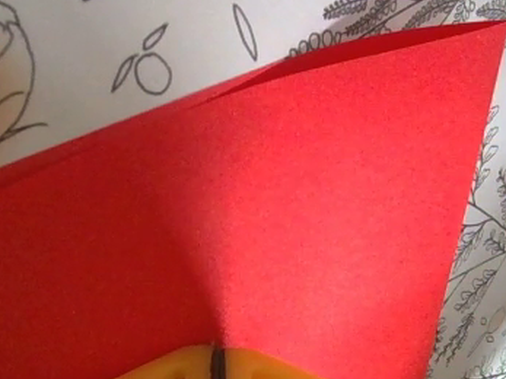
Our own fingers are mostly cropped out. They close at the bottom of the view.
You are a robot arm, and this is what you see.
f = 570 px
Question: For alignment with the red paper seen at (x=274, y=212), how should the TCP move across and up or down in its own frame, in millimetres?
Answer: 9 to the right; 28 up

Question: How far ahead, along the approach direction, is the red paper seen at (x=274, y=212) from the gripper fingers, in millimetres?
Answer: 5

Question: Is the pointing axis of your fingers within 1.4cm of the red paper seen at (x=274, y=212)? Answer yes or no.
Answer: no

